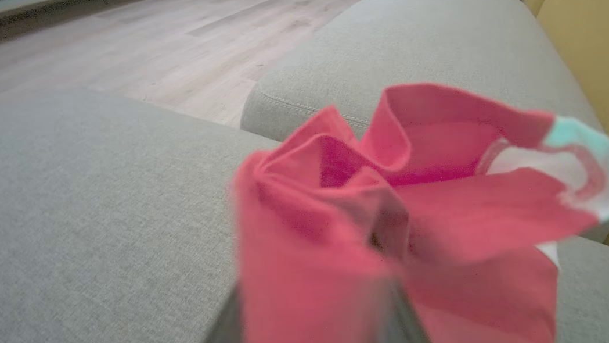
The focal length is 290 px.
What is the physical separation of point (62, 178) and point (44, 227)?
5.5cm

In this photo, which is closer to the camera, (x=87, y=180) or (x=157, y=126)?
(x=87, y=180)

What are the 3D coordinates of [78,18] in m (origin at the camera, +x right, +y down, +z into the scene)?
(-1.383, -0.937, 1.772)

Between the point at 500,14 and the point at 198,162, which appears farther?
the point at 500,14

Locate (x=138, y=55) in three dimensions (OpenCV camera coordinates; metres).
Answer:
(-0.778, -0.542, 1.370)

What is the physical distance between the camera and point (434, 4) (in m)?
0.771

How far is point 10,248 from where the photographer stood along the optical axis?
0.183m

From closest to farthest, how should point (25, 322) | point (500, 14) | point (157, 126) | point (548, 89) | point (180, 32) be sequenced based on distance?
point (25, 322) → point (157, 126) → point (548, 89) → point (500, 14) → point (180, 32)

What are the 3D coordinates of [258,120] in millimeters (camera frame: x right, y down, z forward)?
(-72, -80, 451)

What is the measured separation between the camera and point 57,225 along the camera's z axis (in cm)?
19.8

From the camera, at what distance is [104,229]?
19.6cm

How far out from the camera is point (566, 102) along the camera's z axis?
0.415m

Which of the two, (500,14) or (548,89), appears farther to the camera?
(500,14)

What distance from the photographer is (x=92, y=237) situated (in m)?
0.190

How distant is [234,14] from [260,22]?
0.788 ft

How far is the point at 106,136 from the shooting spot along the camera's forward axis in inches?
11.46

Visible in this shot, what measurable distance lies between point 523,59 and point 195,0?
229.0 centimetres

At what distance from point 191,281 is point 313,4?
7.971 feet

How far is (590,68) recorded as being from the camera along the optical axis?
21.06 inches

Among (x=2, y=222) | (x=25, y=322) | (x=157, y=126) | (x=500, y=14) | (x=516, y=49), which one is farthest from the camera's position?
(x=500, y=14)

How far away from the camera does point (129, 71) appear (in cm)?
123.6

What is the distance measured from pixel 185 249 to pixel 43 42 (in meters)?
1.961

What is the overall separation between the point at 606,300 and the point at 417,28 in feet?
1.870
